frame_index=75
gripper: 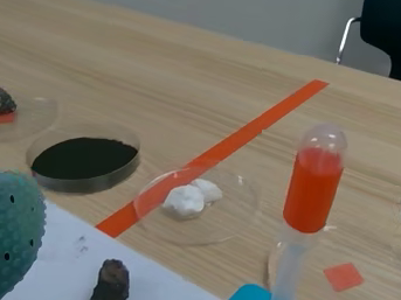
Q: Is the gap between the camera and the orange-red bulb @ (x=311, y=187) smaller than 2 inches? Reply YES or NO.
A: NO
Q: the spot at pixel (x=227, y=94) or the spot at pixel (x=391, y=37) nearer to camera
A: spot at pixel (x=227, y=94)
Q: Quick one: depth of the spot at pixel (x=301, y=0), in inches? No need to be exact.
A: 47
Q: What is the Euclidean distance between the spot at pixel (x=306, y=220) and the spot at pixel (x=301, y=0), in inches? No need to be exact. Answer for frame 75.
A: 46
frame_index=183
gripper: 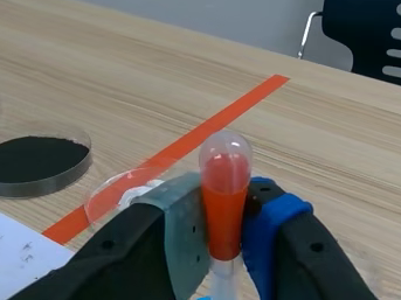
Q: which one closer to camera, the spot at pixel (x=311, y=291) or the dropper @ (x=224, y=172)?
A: spot at pixel (x=311, y=291)
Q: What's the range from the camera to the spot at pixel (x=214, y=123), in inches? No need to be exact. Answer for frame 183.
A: 17
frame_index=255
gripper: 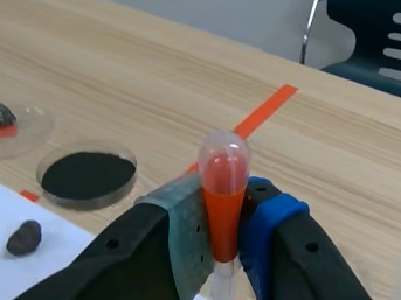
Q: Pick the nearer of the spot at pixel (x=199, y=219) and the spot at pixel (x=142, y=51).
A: spot at pixel (x=199, y=219)
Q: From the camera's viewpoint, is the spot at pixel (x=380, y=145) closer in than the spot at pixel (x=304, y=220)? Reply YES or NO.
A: NO
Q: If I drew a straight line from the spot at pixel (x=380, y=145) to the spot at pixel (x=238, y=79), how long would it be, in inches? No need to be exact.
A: 8
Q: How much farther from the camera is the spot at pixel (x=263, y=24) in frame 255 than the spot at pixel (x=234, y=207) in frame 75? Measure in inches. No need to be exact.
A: 38
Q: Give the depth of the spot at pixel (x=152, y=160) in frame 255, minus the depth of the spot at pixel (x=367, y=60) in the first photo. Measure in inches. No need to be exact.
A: -28
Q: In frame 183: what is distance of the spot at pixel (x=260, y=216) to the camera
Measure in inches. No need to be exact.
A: 4
